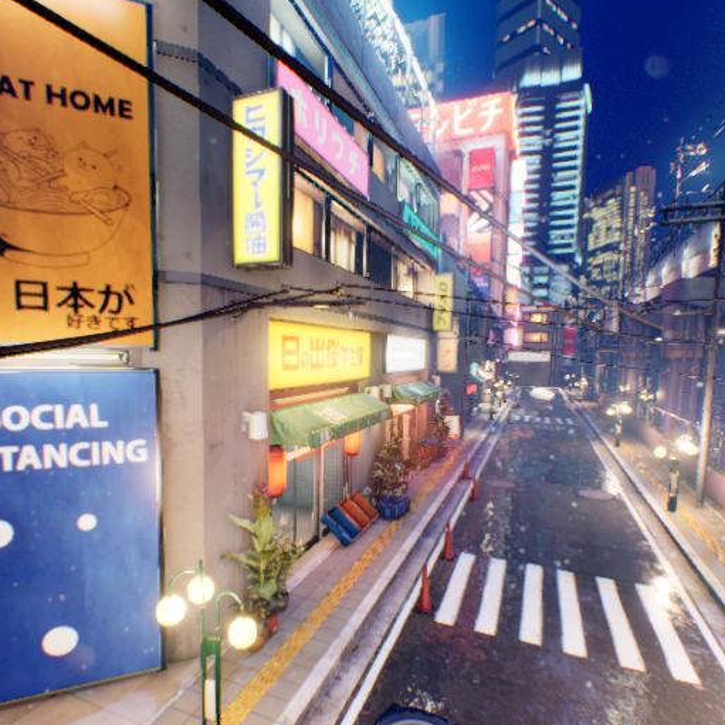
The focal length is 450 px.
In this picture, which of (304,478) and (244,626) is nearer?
(244,626)

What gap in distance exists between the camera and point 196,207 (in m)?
6.55

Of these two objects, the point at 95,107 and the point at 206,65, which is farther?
the point at 206,65

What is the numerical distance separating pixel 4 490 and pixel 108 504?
1.18 m

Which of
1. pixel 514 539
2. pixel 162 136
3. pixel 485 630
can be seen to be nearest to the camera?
pixel 162 136

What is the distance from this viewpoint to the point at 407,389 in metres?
16.5

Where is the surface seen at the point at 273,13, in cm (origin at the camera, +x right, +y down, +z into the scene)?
(-177, -682, 940)

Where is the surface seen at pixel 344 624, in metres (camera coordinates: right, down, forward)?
(-0.32, 4.58, 7.58)

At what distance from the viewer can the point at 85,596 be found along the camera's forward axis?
5.83 m

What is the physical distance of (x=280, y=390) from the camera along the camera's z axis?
888cm

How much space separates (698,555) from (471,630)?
6821 millimetres

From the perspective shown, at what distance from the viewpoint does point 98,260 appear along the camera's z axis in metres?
5.87

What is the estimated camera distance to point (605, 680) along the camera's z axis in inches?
265

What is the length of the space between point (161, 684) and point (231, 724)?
1353 mm

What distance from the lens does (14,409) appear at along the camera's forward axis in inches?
217

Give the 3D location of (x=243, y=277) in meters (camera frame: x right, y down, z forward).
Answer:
(-1.97, -1.37, 7.53)

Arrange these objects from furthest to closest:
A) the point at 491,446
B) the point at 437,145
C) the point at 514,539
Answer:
the point at 437,145, the point at 491,446, the point at 514,539

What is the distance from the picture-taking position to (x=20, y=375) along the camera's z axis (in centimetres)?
553

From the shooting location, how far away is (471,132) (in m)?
52.9

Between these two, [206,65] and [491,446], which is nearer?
[206,65]

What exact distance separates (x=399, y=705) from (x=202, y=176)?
7977 millimetres

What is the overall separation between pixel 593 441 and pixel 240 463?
80.6ft

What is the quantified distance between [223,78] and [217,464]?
5810mm
